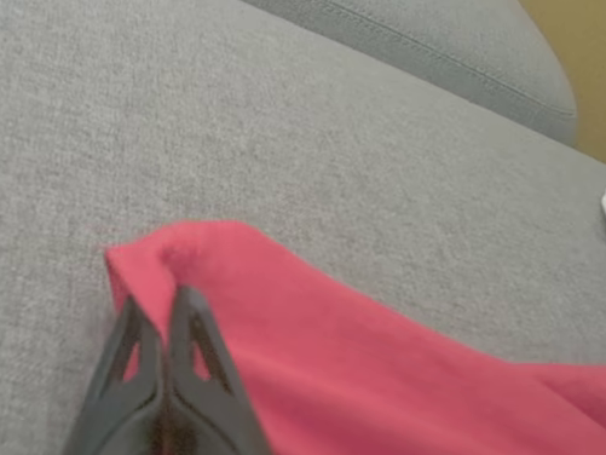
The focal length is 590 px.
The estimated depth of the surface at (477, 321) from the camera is 7 inches.
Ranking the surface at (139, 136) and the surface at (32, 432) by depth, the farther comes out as the surface at (139, 136).
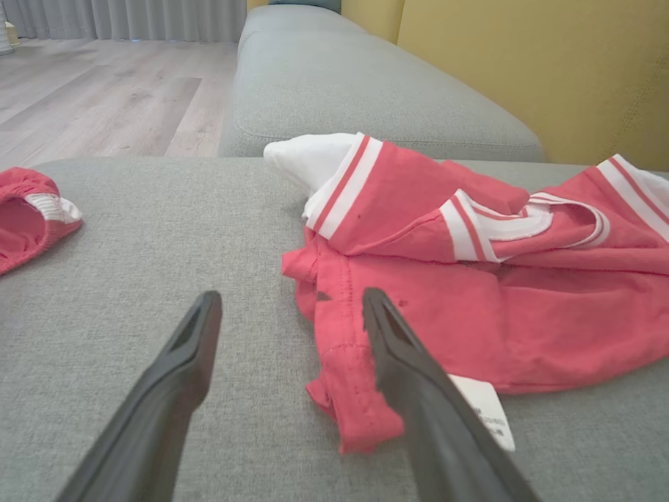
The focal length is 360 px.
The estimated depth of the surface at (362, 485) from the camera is 6 inches.
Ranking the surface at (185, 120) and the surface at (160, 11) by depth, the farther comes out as the surface at (160, 11).
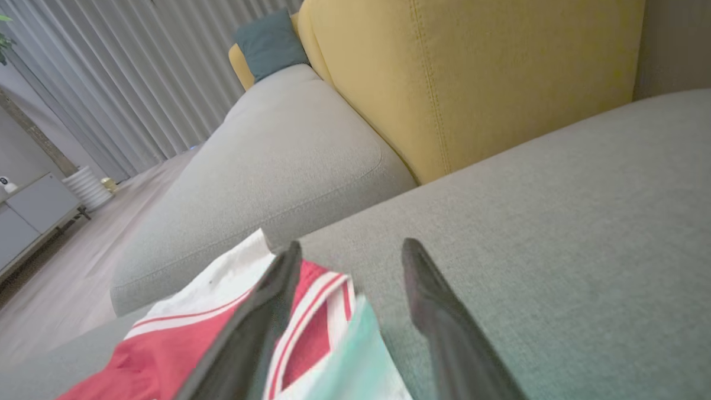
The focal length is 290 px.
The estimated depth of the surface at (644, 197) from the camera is 7 inches.
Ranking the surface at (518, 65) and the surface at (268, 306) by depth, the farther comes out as the surface at (518, 65).
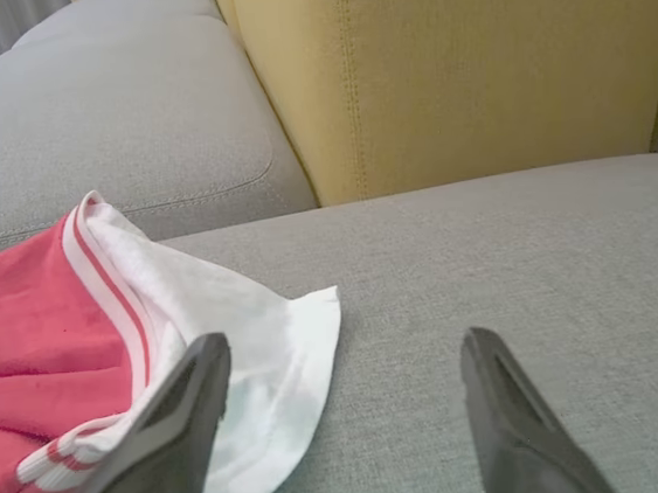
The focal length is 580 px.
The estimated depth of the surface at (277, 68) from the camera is 28 inches.
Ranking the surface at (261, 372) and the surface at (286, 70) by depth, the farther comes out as the surface at (286, 70).
